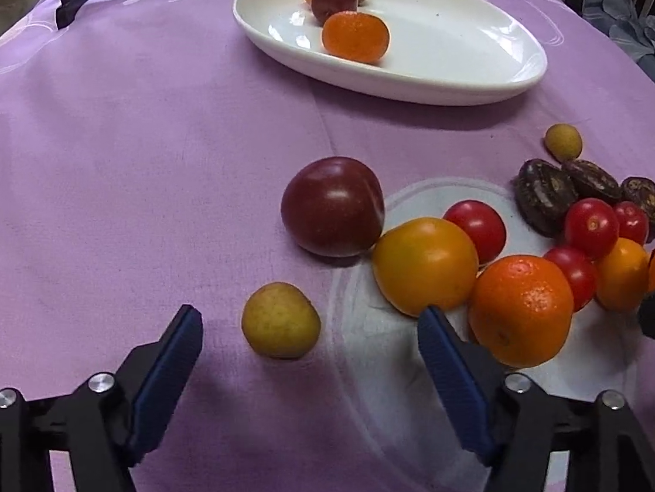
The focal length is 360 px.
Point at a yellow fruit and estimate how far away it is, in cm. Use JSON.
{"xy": [280, 324], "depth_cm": 11.3}
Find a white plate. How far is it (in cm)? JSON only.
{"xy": [456, 48], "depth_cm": 26.4}
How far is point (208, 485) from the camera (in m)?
0.10
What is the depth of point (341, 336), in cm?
13.2
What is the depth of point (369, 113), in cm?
20.8
